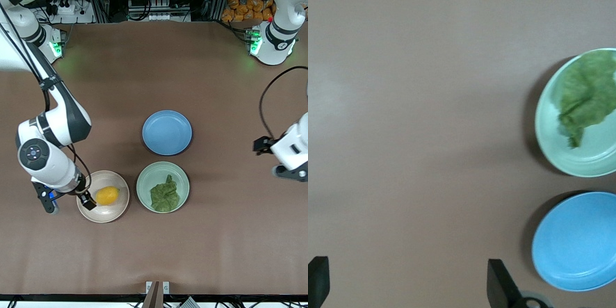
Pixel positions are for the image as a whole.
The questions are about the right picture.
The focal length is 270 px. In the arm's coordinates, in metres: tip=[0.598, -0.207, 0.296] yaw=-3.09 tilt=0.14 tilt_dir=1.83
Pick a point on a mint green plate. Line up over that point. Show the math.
Mint green plate: at (612, 163)
Going straight down, the gripper lands at: (414, 167)
Error right in the picture ≈ 0.329 m
Error up in the picture ≈ 0.000 m
Picture right, in the arm's axes = (cos(yaw), sin(yaw)) = (cos(-3.09), sin(-3.09)) = (-0.999, -0.052)
Picture up, in the arm's axes = (-sin(yaw), cos(yaw)) = (0.052, -0.999)
Move = error right × picture right + error up × picture up = 0.329 × (-0.999, -0.052) + 0.000 × (0.052, -0.999) = (-0.329, -0.017) m
Goal = tip + move = (0.598, -0.207) + (-0.329, -0.017) = (0.269, -0.224) m
Distance to move = √((-0.329)² + (-0.017)²) = 0.329 m
Lined up before moving (within 0.02 m)? 0.329 ≥ 0.02, so no
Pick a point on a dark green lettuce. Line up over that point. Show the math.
Dark green lettuce: at (588, 90)
Going straight down, the gripper lands at: (414, 167)
Error right in the picture ≈ 0.271 m
Error up in the picture ≈ 0.118 m
Picture right, in the arm's axes = (cos(yaw), sin(yaw)) = (cos(-3.09), sin(-3.09)) = (-0.999, -0.052)
Picture up, in the arm's axes = (-sin(yaw), cos(yaw)) = (0.052, -0.999)
Move = error right × picture right + error up × picture up = 0.271 × (-0.999, -0.052) + 0.118 × (0.052, -0.999) = (-0.265, -0.132) m
Goal = tip + move = (0.598, -0.207) + (-0.265, -0.132) = (0.333, -0.339) m
Distance to move = √((-0.265)² + (-0.132)²) = 0.296 m
Lined up before moving (within 0.02 m)? 0.296 ≥ 0.02, so no
